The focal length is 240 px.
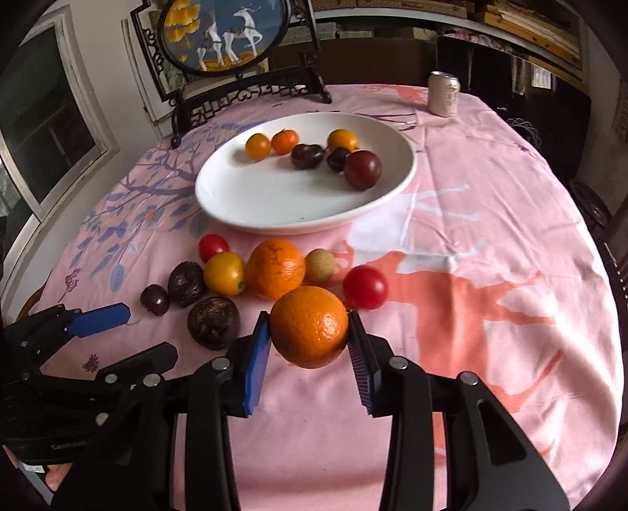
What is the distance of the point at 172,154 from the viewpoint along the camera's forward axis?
1.446 feet

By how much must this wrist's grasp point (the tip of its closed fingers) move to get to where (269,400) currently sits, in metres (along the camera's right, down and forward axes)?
(-0.028, 0.058, 0.008)

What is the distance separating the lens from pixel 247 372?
72 mm

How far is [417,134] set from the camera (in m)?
0.31

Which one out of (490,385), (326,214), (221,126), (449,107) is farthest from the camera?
(221,126)

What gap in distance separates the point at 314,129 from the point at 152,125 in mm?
1397

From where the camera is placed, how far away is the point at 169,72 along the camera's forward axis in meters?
1.02

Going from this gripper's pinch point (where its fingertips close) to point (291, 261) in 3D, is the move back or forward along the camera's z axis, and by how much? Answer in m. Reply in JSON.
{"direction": "forward", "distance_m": 0.036}

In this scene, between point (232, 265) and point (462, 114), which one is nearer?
point (232, 265)

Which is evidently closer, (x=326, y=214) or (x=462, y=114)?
(x=326, y=214)

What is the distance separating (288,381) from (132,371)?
9.8 centimetres

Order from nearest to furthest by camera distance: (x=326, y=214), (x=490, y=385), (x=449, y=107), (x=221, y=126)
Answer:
(x=490, y=385), (x=326, y=214), (x=449, y=107), (x=221, y=126)

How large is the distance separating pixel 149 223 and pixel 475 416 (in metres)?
0.37

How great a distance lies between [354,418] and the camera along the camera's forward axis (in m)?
0.12

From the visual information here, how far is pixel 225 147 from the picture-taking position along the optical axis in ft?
1.00

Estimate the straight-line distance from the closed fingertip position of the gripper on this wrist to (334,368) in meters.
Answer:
0.04

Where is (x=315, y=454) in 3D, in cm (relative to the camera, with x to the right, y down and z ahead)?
(0.3, 12.0, 11.0)

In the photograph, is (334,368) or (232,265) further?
(232,265)

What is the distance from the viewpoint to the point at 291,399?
13.6 centimetres

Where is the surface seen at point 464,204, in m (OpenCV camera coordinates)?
(0.160, -0.054, 0.212)

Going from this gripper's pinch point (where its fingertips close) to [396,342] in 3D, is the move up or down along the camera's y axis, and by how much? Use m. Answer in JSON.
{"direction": "down", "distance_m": 0.022}

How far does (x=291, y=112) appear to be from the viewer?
0.44 meters

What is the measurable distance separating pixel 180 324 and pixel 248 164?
0.738ft

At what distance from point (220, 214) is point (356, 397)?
199 millimetres

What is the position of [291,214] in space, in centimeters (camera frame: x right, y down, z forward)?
(-1.9, -4.1, 23.2)

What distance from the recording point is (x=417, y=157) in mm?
273

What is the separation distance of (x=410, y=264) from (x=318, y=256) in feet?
0.24
